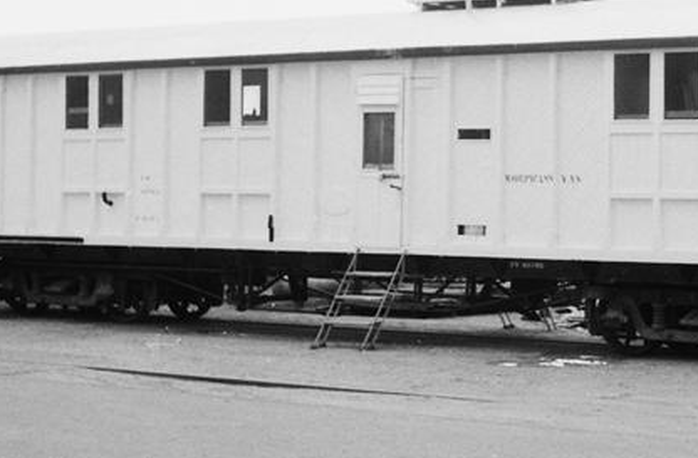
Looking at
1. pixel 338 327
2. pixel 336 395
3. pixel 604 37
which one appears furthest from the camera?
pixel 338 327

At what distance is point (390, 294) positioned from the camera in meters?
17.3

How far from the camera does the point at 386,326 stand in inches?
792

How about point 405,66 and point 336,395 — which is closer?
point 336,395

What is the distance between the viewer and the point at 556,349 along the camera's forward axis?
16827 millimetres

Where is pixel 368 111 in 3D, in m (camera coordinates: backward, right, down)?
(-17.74, 0.23, -1.39)

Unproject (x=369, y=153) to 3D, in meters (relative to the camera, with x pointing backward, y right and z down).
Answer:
(-17.77, 0.25, -0.89)

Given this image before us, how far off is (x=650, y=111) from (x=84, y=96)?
8189mm

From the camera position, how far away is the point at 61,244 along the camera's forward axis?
2052 cm

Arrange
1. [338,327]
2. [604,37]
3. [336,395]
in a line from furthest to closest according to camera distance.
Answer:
1. [338,327]
2. [604,37]
3. [336,395]

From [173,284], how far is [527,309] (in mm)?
5172

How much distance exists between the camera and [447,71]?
56.2ft

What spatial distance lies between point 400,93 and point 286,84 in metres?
1.66

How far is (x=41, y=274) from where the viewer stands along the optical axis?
21.2 meters

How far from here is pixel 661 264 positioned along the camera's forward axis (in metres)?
15.6

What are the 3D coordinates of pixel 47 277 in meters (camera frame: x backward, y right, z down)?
(-21.22, -4.16, 0.66)

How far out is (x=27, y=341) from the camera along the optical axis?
1803cm

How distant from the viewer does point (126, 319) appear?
2091 centimetres

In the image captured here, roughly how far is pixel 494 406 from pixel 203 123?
775 cm

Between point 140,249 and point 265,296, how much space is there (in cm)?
185

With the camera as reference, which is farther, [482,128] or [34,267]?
[34,267]

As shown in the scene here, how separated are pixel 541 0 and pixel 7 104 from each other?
8032 mm
